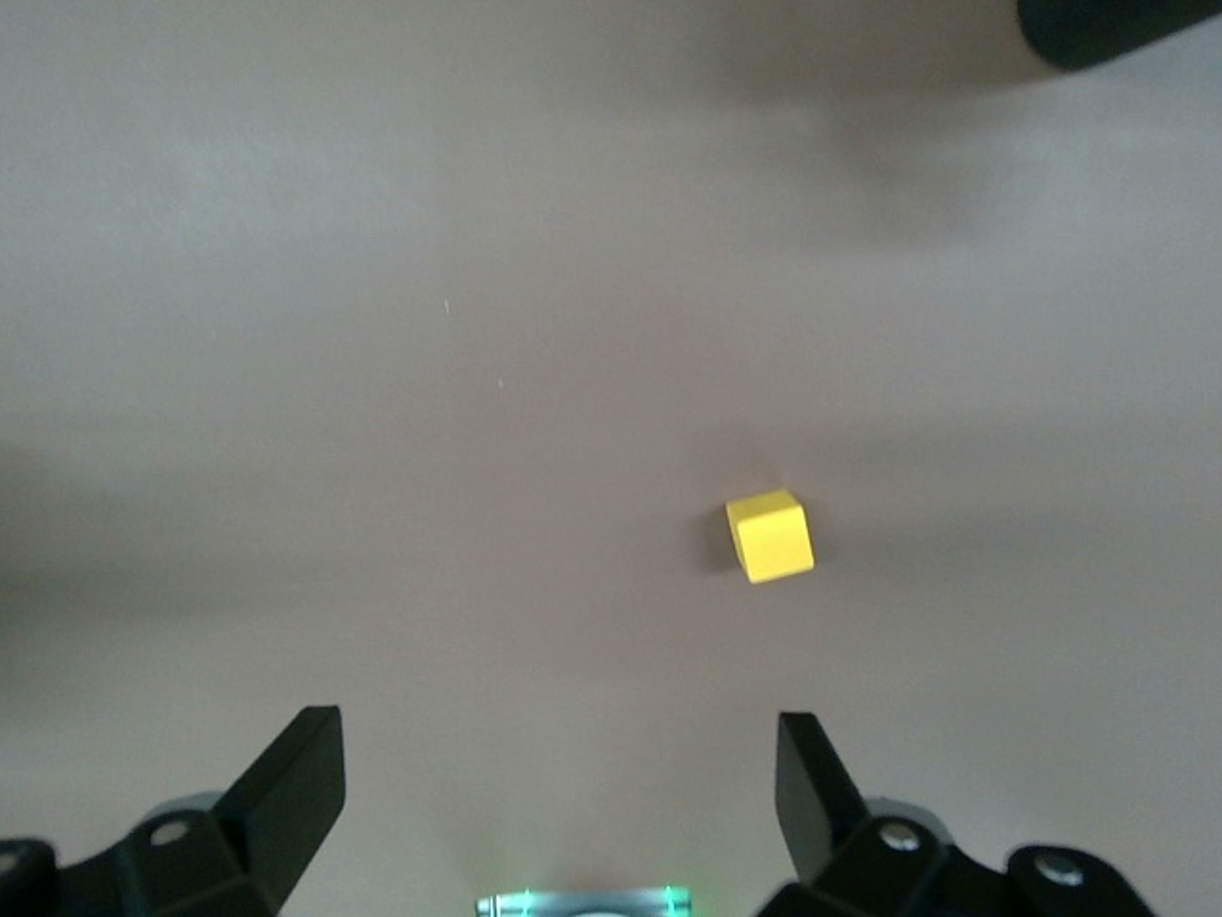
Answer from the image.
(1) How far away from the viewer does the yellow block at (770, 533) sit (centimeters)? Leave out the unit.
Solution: 53.5
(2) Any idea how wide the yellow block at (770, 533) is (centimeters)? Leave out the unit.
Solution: 5.2
